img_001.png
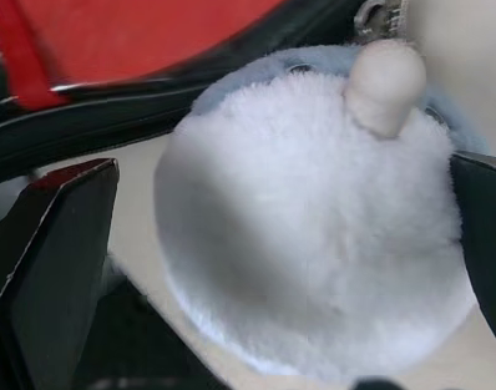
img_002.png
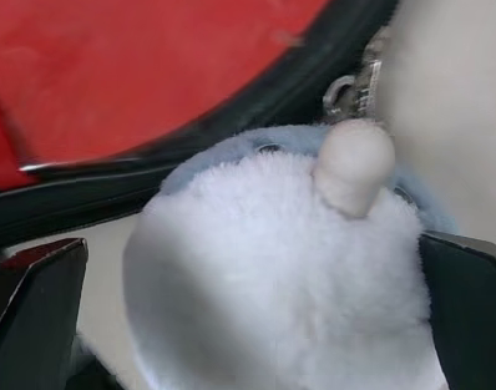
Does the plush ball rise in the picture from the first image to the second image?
no
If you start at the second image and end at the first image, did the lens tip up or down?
down
